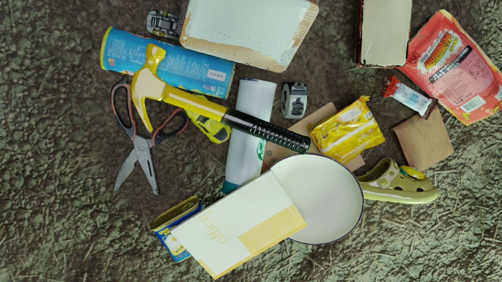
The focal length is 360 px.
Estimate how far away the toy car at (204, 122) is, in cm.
64.1
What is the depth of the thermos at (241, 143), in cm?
64.2
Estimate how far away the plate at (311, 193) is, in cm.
66.7
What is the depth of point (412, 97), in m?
0.676
